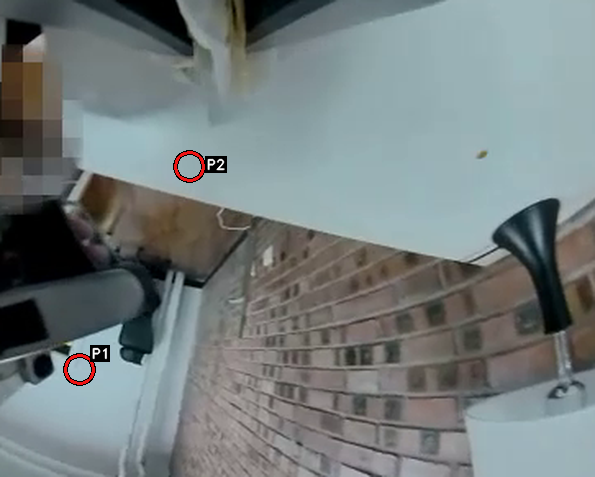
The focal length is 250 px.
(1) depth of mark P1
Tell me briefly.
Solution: Around 195.8 cm.
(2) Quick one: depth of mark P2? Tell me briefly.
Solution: 17.4 cm from the camera.
